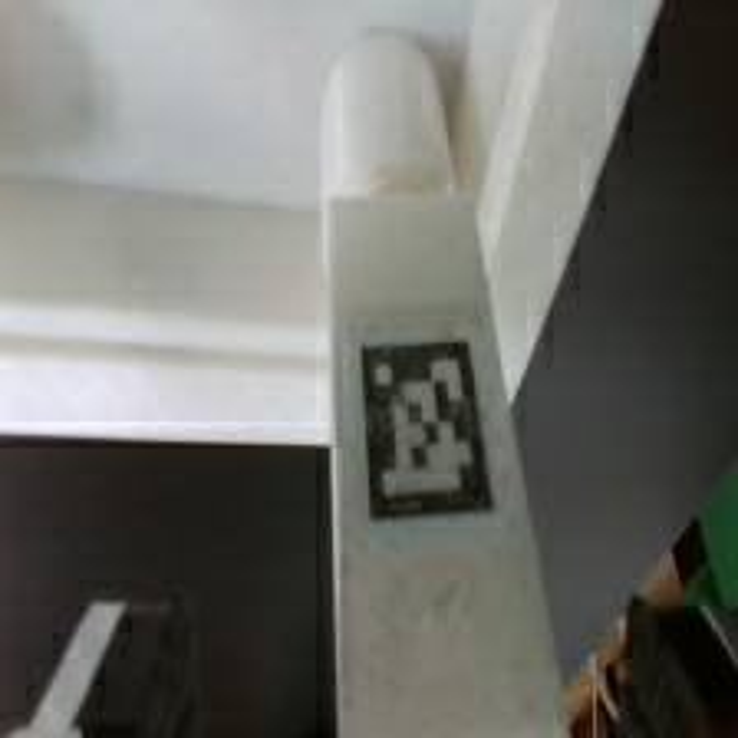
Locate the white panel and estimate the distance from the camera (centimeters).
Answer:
(133,281), 13.6 centimeters

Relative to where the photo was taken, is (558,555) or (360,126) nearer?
(360,126)

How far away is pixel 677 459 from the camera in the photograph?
0.243 meters

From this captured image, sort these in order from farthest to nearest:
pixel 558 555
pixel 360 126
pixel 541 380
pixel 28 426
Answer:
pixel 558 555 > pixel 541 380 > pixel 28 426 > pixel 360 126

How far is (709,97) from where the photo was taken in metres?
0.150

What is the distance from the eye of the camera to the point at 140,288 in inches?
5.35

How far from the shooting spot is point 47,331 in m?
0.132

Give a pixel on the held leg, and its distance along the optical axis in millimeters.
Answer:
[423, 429], 90 millimeters

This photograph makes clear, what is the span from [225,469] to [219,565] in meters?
0.048

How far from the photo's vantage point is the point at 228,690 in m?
0.323

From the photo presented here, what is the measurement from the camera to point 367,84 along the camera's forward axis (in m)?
0.126

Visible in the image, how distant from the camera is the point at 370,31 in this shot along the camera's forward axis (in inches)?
5.13

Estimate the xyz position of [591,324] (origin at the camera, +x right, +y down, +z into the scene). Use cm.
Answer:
(8.0, -0.8, 19.2)

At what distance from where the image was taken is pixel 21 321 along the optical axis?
13.1 centimetres

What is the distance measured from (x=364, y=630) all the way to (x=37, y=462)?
0.586 ft

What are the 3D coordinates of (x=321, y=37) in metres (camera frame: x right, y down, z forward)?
(-0.013, -0.046, 0.130)

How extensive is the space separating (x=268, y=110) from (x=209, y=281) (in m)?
0.030

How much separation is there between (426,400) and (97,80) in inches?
3.81

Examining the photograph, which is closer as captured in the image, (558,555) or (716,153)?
(716,153)
